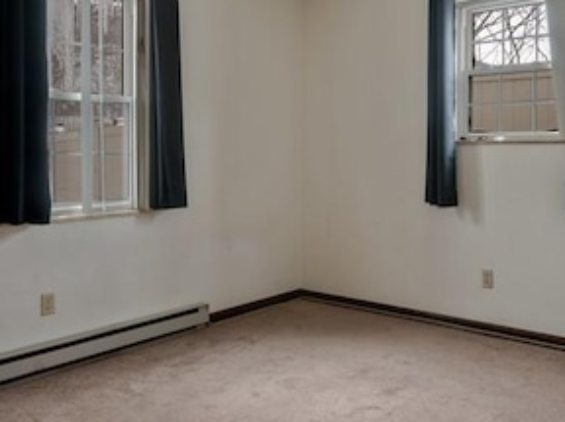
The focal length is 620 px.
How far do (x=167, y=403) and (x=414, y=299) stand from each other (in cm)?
198

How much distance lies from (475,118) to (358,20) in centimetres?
123

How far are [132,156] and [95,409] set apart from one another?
62.3 inches

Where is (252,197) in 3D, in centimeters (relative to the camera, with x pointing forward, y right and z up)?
(470, -21, 11)

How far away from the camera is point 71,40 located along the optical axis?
12.2 feet

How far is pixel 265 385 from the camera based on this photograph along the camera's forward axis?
3.27 metres

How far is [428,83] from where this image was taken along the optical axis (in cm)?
404

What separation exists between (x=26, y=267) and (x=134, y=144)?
3.16ft

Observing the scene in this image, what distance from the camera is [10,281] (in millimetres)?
3513

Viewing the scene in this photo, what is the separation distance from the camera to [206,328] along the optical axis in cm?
431

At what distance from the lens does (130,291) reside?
4025mm

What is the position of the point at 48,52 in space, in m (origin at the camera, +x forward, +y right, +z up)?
(3.54, -1.26, 0.88)

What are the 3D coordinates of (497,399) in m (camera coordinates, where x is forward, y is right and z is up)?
(2.91, 1.03, -0.89)

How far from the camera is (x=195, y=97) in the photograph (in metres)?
4.28

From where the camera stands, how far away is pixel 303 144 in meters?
5.05

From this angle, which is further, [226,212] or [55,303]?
[226,212]

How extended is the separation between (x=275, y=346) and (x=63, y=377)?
115cm

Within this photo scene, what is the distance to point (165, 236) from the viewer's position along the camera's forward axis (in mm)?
4182

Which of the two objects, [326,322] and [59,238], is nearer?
[59,238]

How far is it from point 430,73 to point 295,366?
6.69 feet
